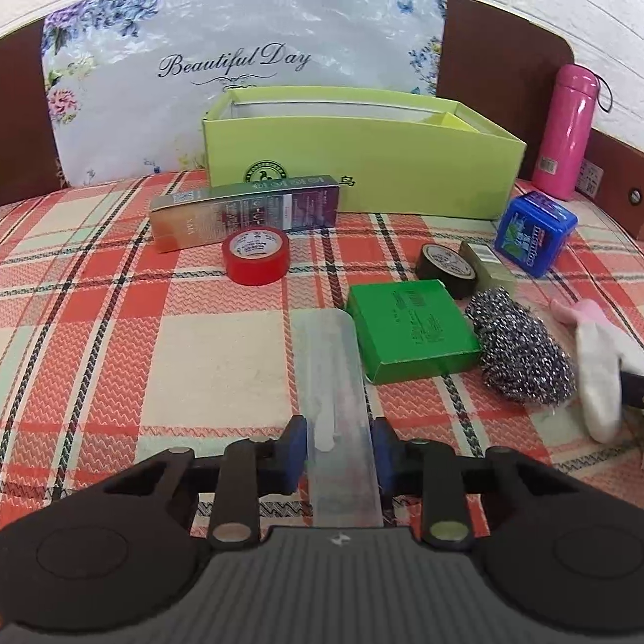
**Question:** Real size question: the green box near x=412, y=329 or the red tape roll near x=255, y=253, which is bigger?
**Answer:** the green box

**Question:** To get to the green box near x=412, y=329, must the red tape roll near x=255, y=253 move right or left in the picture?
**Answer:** right

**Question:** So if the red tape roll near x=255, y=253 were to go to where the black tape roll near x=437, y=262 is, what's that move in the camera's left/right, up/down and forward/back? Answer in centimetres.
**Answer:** right: 12.3 cm, down: 0.4 cm, forward: 1.0 cm

